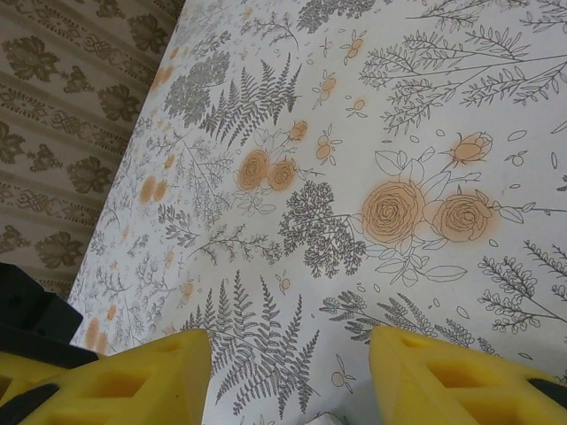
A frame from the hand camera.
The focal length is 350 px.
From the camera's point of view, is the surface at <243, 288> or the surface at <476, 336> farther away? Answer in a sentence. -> The surface at <243, 288> is deeper.
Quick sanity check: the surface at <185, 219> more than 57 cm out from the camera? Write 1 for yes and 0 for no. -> 0
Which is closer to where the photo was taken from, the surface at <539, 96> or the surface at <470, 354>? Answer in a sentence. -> The surface at <470, 354> is the nearer one.
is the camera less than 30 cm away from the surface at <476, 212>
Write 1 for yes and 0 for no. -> 1
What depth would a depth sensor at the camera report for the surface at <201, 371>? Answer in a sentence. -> Its depth is about 8.5 cm.
